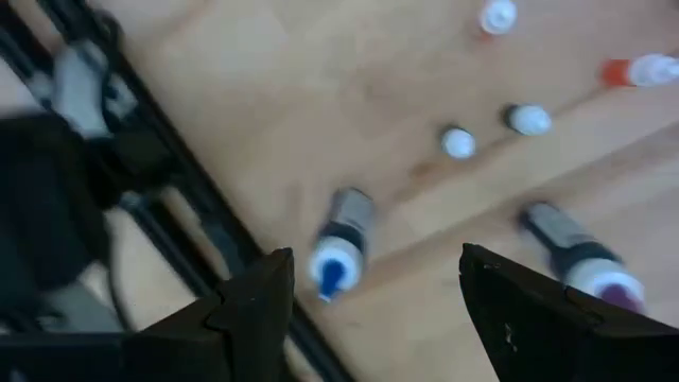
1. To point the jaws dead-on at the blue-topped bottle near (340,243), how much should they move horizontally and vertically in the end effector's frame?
left by 0.5 in / down by 1.8 in
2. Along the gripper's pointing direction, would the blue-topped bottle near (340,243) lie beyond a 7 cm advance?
yes
